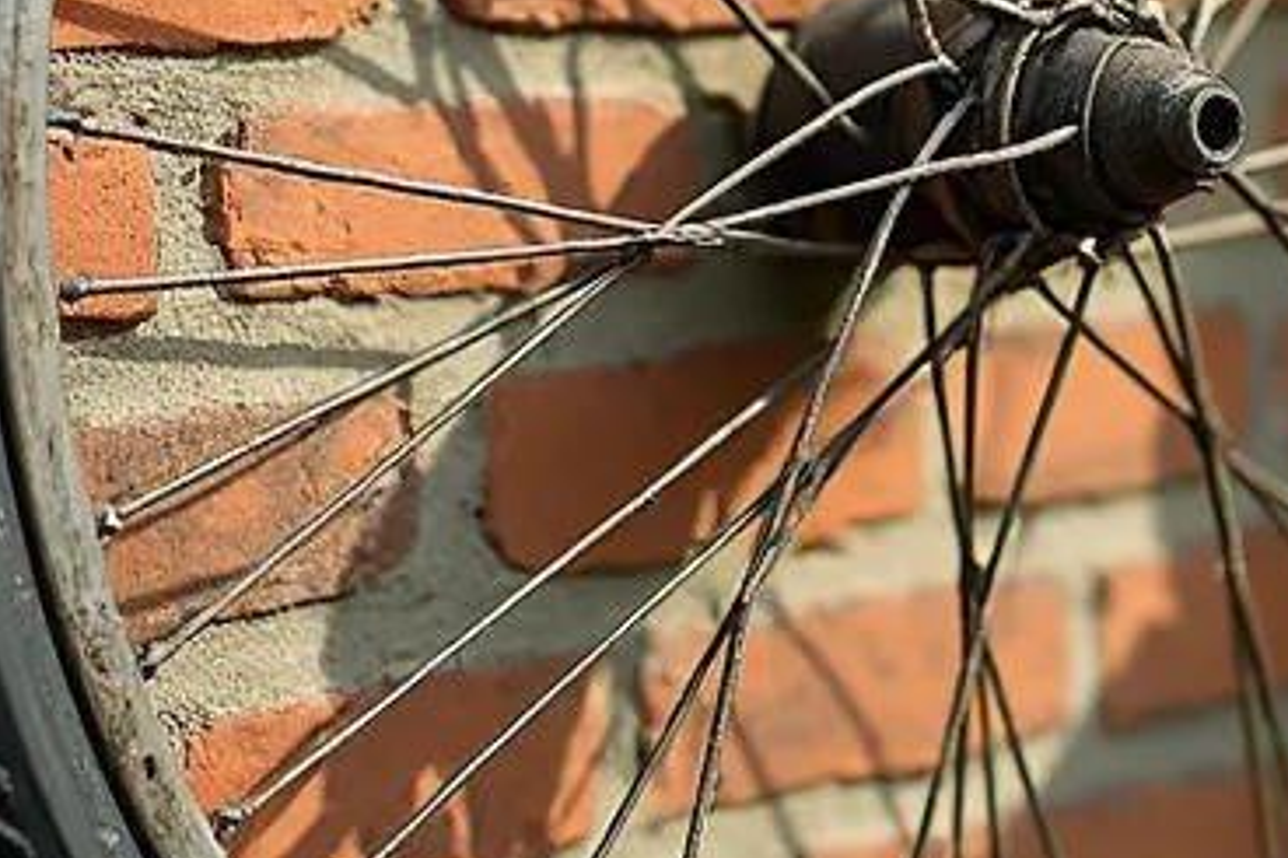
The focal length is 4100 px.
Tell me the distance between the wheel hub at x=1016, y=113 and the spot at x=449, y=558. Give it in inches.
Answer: ~7 inches.
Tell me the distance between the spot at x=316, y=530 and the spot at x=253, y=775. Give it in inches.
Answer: ~2 inches.
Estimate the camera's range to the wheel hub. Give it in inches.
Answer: ~39 inches.
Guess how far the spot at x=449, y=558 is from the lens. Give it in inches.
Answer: ~39 inches.
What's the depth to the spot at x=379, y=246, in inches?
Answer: ~39 inches.
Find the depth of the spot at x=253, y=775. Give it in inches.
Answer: ~38 inches.
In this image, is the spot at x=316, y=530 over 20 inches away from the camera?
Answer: Yep.
